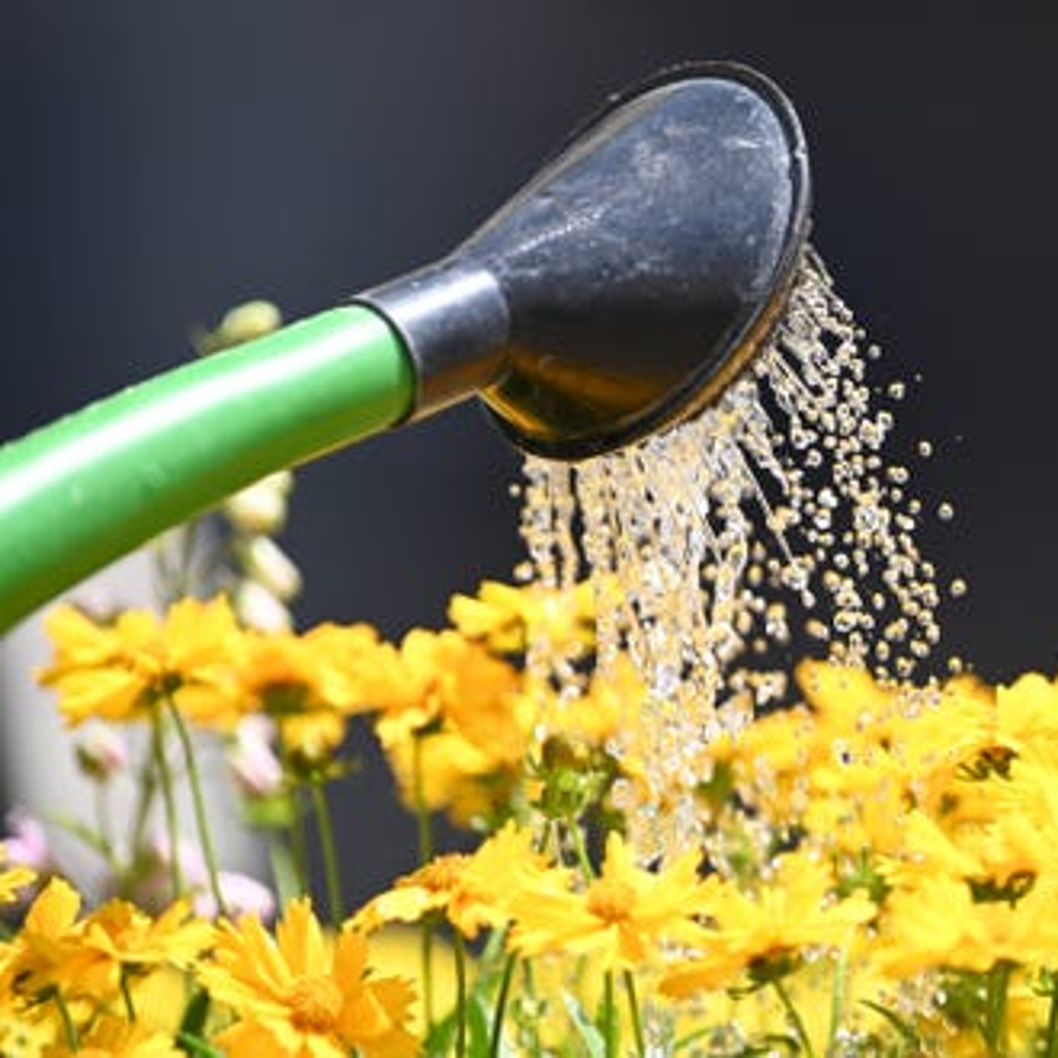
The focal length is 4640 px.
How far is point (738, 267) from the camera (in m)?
1.021
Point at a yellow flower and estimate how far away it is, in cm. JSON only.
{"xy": [989, 928], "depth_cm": 93.5}
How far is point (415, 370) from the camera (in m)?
0.925
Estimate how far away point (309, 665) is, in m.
1.179
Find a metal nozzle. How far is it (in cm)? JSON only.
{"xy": [620, 267], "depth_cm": 99.7}
